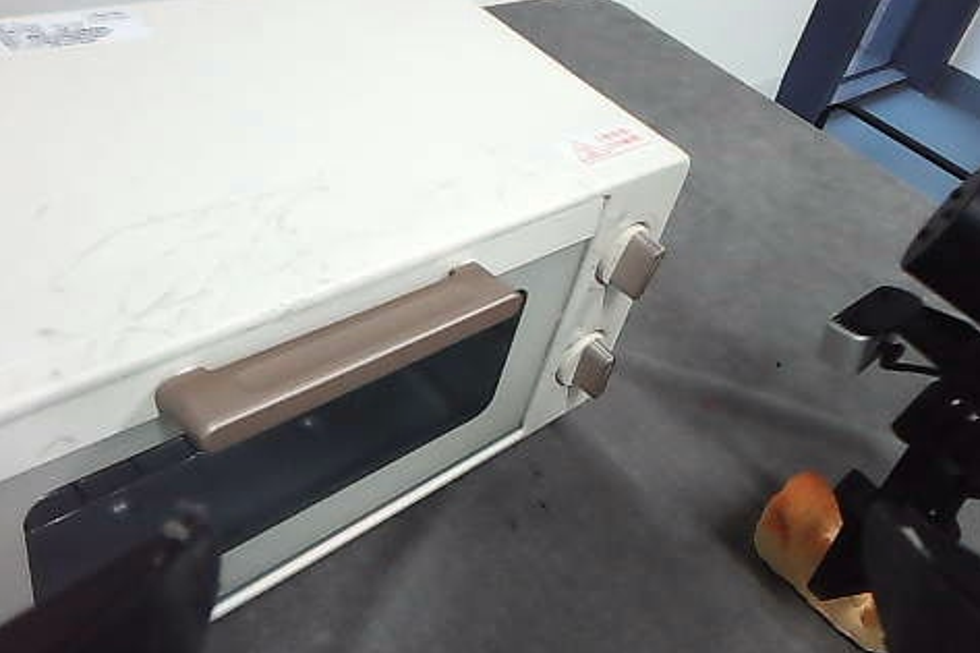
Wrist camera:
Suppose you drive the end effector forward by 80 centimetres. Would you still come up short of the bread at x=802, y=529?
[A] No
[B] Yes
[A] No
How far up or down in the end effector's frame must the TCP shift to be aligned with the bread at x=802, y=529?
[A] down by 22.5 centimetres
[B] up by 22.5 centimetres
[A] down by 22.5 centimetres
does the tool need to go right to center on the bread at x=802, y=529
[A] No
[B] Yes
[B] Yes
